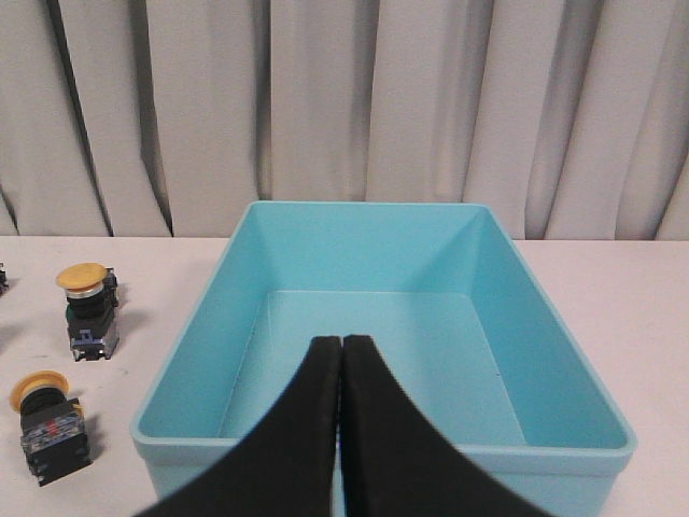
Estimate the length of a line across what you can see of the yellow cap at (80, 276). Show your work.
Physical size ≈ 3.9 cm
Edges: (57, 276), (106, 276)
Size in pixels = 106 − 57 = 49 px
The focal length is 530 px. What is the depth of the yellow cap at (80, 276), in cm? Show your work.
Distance from the camera = focal length × physical size / size in pixels = 530 × 3.9 / 49 = 42.2 cm
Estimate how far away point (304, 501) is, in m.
0.058
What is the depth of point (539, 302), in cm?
37.3
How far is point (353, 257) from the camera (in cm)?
54.9
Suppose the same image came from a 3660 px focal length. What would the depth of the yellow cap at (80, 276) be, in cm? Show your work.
Distance from the camera = focal length × physical size / size in pixels = 3660 × 3.9 / 49 = 291.3 cm
